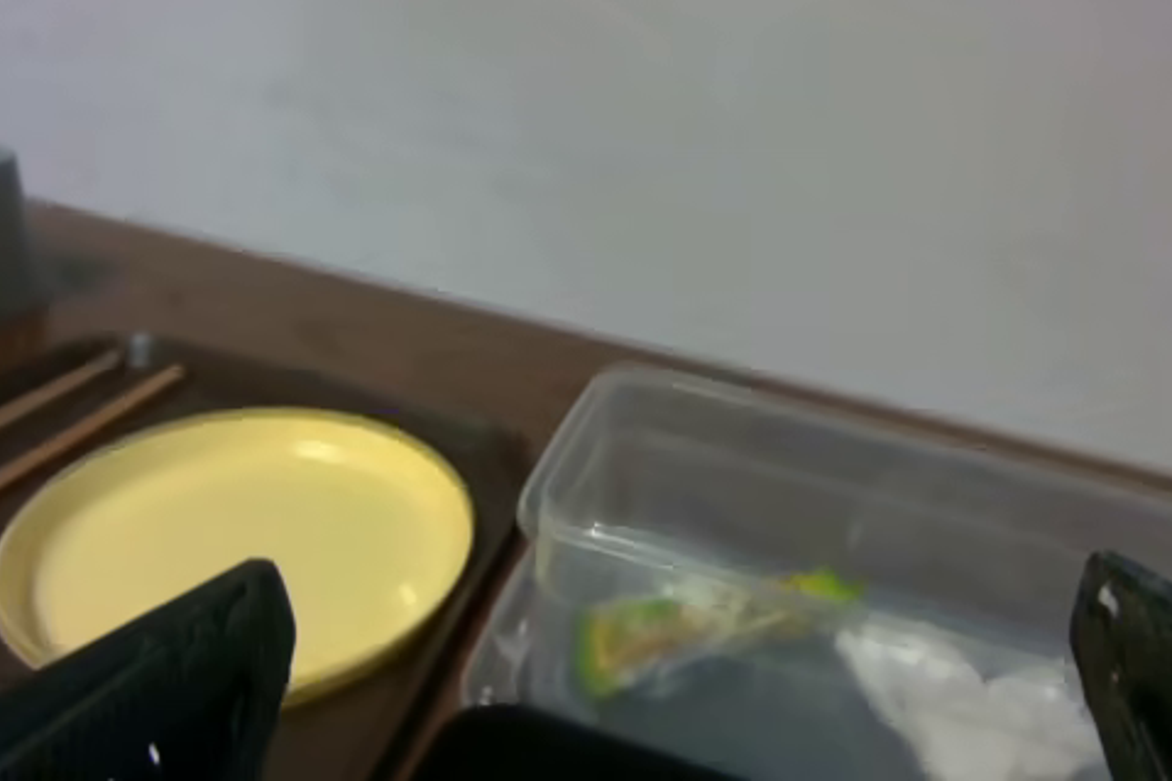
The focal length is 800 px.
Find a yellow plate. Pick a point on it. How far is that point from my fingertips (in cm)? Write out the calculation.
Where the fingertips would meet: pixel (664, 628), depth ~ 9.5 cm
Yellow plate: pixel (307, 488), depth ~ 40.3 cm
Forward = object depth - fingertip depth = 40.3 - 9.5 = 30.8 cm
Right of the fingertips ~ -18.3 cm
Down from the fingertips ~ 4.2 cm
Straight-line distance = sqrt(forward**2 + right**2 + down**2) = sqrt(30.8**2 + (-18.3)**2 + 4.2**2) = 36.1 cm
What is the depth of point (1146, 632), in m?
0.078
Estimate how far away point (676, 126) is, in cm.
57.8
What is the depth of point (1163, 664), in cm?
7.4
